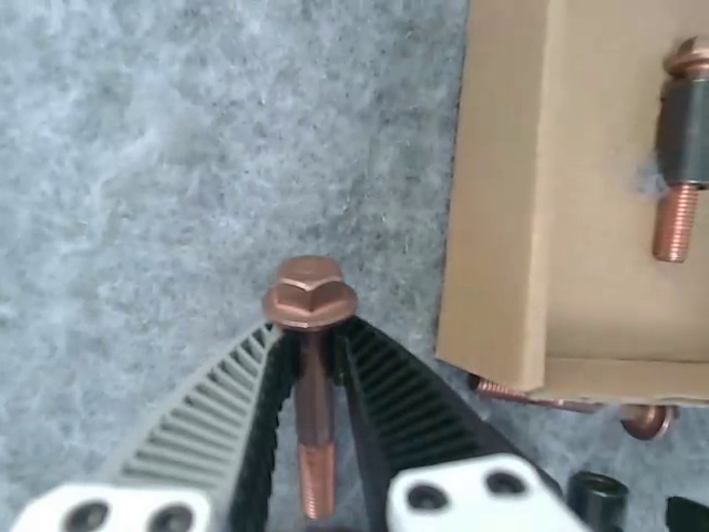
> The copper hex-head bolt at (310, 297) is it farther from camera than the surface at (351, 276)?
no
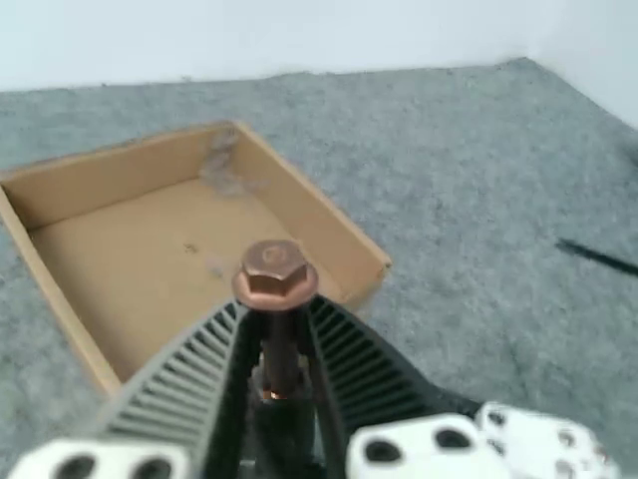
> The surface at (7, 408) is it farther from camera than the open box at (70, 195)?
no
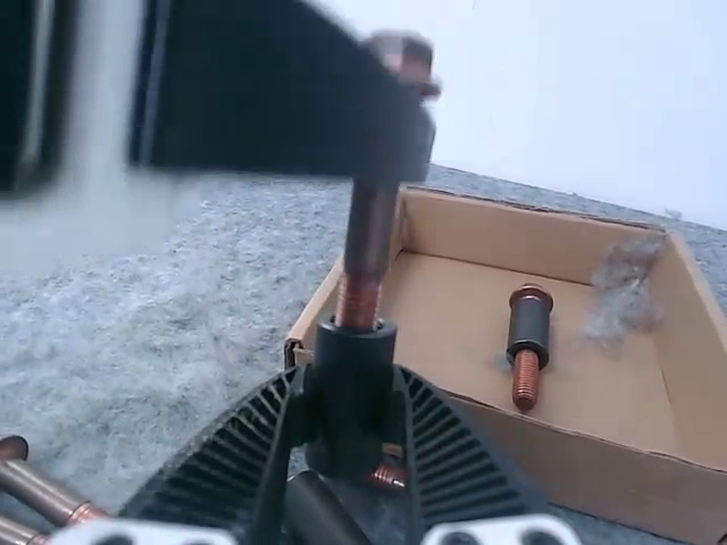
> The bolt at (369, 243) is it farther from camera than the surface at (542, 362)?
no
